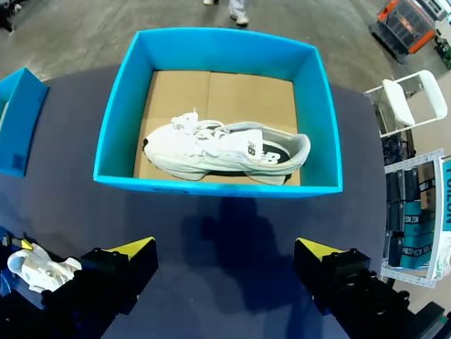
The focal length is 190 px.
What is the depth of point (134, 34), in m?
1.325
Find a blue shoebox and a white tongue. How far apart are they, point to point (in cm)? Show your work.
Blue shoebox: pixel (212, 49), depth: about 34.8 cm
White tongue: pixel (246, 141), depth: about 29.3 cm
Gap in the image plane: about 21.9 cm
Depth gap = 34.8 - 29.3 = 5.5 cm
Total distance = sqrt(gap in the image plane^2 + depth gap^2) = sqrt(21.9^2 + 5.5^2) = 22.6 cm
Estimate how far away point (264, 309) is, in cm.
34.0
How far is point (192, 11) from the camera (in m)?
1.445
